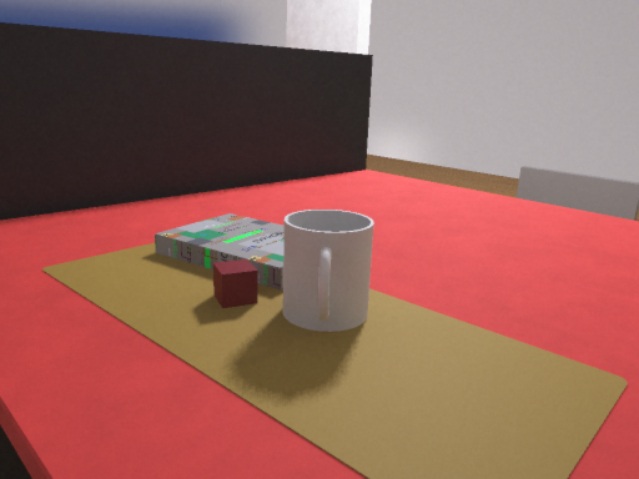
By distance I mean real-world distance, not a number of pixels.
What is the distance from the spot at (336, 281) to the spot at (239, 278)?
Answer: 11 cm
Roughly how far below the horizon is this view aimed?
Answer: 17 deg
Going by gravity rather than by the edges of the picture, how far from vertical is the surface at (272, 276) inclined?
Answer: 0 deg
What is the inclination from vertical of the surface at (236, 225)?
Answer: 90 deg
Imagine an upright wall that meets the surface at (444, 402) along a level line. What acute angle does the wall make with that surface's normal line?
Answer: 0 deg
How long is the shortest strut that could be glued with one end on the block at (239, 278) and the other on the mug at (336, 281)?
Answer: 3 cm
